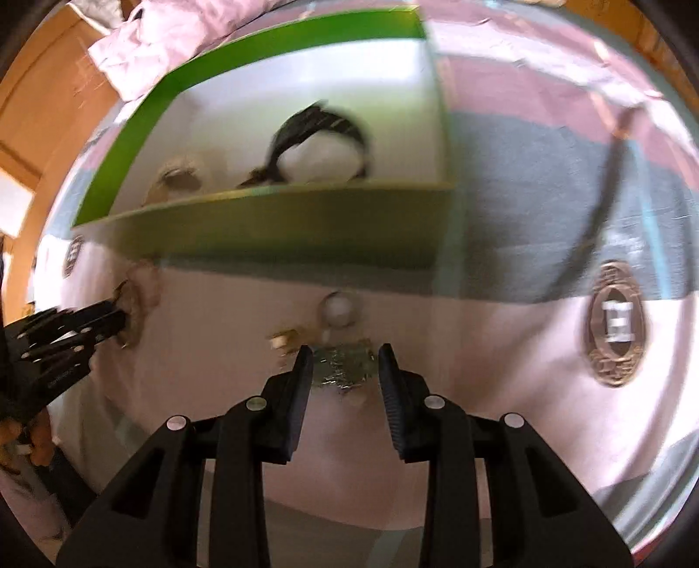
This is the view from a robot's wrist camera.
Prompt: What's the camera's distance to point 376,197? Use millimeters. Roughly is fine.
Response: approximately 83 millimeters

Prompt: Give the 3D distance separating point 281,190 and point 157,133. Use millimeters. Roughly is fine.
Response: approximately 258 millimeters

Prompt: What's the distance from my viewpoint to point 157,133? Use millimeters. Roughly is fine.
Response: approximately 207 millimeters

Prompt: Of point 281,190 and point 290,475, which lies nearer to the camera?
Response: point 281,190

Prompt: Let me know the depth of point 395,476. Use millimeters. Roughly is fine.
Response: approximately 113 millimeters

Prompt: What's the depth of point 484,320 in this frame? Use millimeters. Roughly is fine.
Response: approximately 127 millimeters

